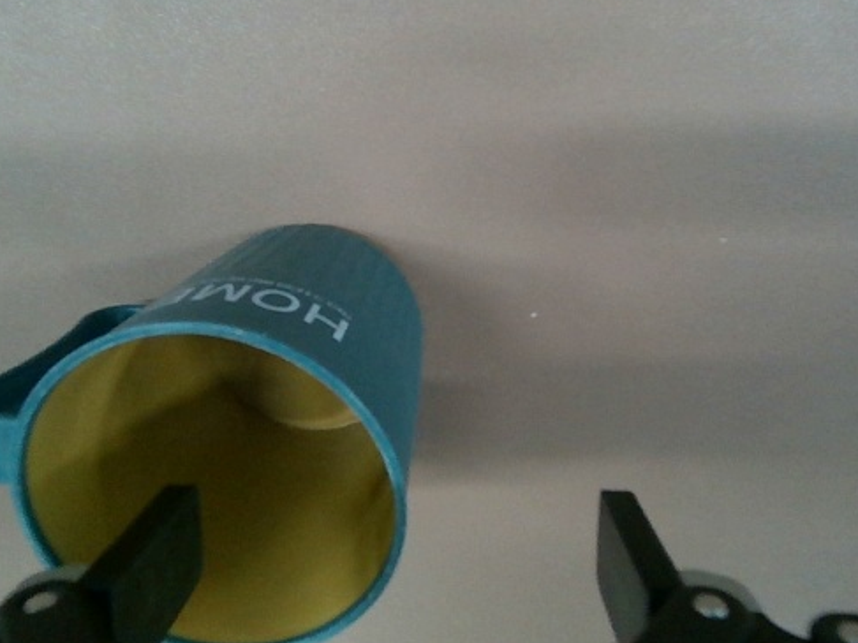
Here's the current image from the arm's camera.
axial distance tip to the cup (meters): 0.075
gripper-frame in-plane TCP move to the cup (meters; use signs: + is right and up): [-0.055, 0.006]
